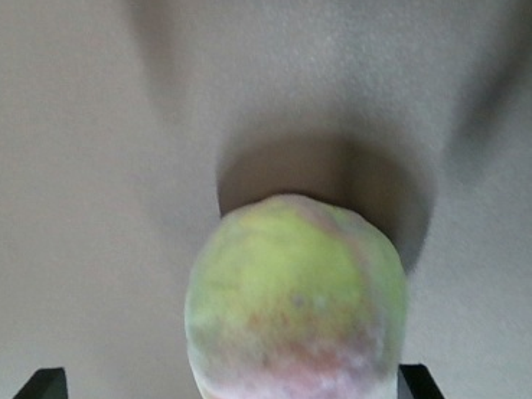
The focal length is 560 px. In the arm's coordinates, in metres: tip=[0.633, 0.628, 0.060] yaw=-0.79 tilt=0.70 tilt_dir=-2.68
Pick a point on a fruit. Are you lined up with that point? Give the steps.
Fruit: at (297, 296)
Going straight down, the gripper lands at: (233, 375)
Offset right in the image ≈ 0.015 m
Offset up in the image ≈ 0.028 m
Image right, in the arm's axes = (cos(yaw), sin(yaw)) = (cos(-0.79), sin(-0.79)) = (0.704, -0.710)
Image up, in the arm's axes = (-sin(yaw), cos(yaw)) = (0.710, 0.704)
Move = offset right × image right + offset up × image up = 0.015 × (0.704, -0.710) + 0.028 × (0.710, 0.704) = (0.030, 0.009) m
Goal = tip + move = (0.633, 0.628) + (0.030, 0.009) = (0.663, 0.637) m
Distance to move = √(0.030² + 0.009²) = 0.031 m
Lined up (within 0.02 m)? 0.031 ≥ 0.02, so no
